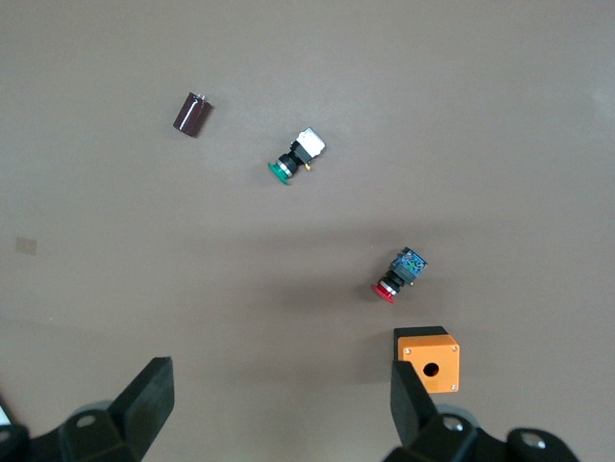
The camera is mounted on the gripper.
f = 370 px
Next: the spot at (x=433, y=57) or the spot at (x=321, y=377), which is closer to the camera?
The spot at (x=433, y=57).

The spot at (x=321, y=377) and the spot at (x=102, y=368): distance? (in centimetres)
34.5cm.

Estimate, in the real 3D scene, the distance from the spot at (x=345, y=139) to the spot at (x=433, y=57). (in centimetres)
16.0cm.

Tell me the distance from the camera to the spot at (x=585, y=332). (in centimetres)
56.5cm.

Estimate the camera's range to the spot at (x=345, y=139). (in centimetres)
51.8cm.

